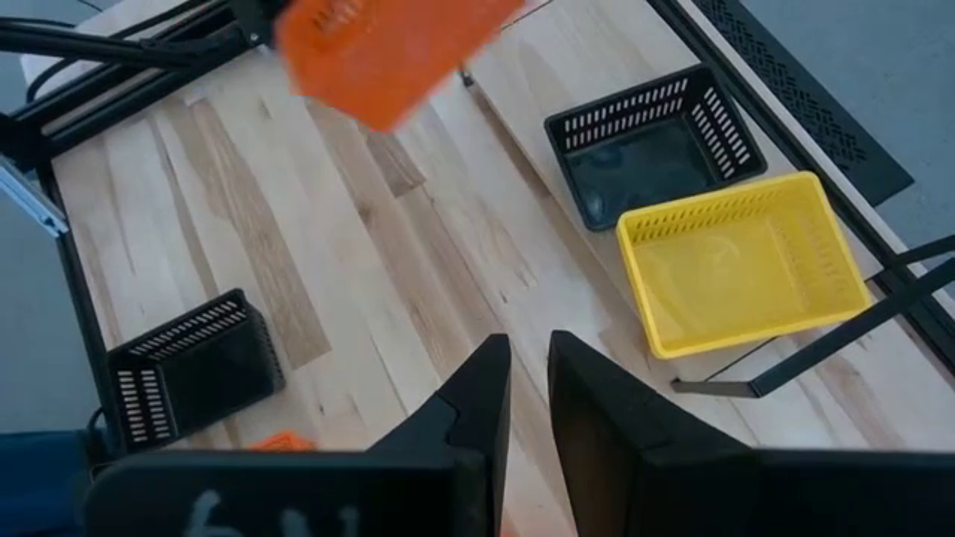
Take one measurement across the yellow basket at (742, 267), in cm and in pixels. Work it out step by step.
Real size: about 15.7 cm
Edge pixels: (632, 291), (846, 240)
Size in pixels = sqrt((846 - 632)^2 + (291 - 240)^2) = 220 px
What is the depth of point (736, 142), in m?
0.413
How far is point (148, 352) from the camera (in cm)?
49.4
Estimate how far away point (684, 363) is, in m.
0.445
